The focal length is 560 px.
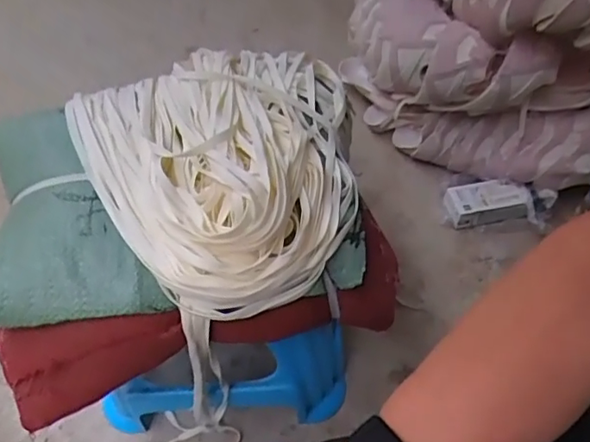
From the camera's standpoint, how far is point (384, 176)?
3.188 ft

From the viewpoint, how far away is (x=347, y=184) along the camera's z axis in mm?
517

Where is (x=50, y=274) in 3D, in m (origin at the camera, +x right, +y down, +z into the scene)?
(-0.200, 0.044, 0.455)

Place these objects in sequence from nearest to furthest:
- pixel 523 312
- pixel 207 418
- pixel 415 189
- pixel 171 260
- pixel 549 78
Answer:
pixel 523 312 < pixel 171 260 < pixel 207 418 < pixel 549 78 < pixel 415 189

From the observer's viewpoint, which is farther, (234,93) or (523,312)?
(234,93)

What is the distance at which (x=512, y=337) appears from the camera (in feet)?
0.943

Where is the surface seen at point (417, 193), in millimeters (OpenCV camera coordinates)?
(211, -47, 960)

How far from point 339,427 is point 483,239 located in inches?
14.81

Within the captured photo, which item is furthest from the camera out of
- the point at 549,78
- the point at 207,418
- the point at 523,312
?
the point at 549,78

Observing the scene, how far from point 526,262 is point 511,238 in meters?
0.624

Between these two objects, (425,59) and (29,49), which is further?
(29,49)

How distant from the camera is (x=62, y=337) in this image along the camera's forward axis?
459 mm

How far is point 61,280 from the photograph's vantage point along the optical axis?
1.497 ft

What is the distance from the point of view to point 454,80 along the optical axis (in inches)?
31.80

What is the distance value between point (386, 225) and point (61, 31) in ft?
2.252

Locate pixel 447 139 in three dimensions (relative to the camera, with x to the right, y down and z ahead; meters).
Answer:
(0.252, -0.135, 0.918)

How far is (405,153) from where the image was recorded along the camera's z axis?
0.969 m

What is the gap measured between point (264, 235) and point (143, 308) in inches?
4.73

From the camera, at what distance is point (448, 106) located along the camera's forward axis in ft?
2.857

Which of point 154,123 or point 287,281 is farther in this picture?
point 154,123

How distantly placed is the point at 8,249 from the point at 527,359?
1.316 feet

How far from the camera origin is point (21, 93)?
3.285 ft

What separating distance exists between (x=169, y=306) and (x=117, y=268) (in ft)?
0.176
